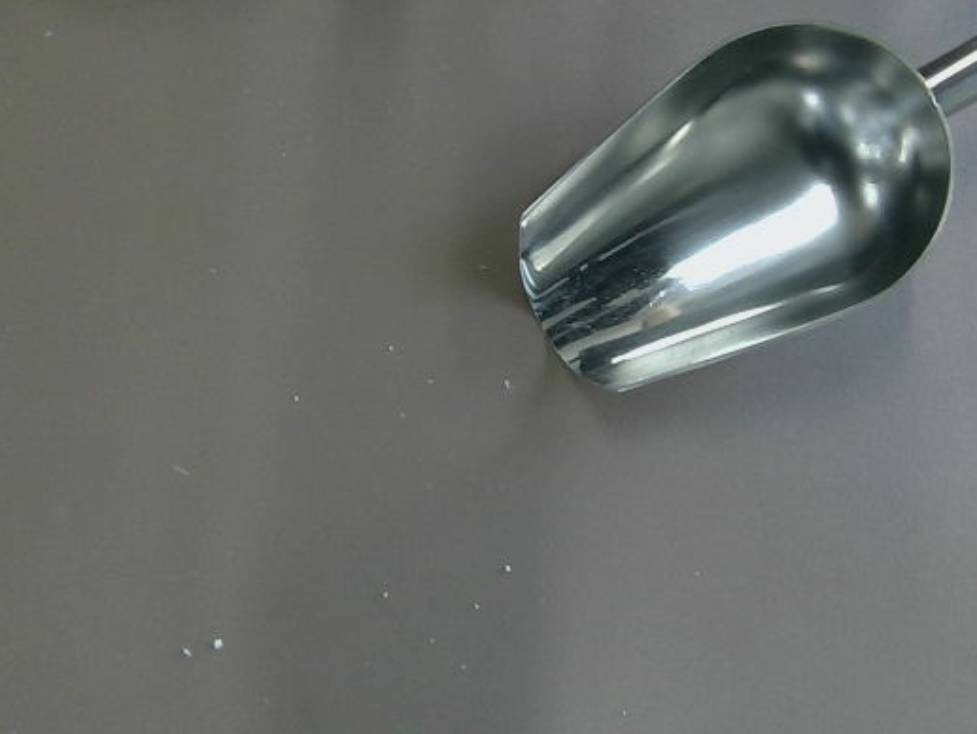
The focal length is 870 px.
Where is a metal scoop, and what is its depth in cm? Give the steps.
Location: (754, 205)
Edges: (822, 28), (921, 252)
Span in the image = √((921 − 822)² + (252 − 28)²) = 245 px
Real span ≈ 8.0 cm
Distance from the camera = focal length × real span / span in the image = 870 × 8.0 / 245 = 28.4 cm
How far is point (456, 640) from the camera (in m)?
0.299
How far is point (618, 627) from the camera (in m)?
0.299
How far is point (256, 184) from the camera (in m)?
0.324
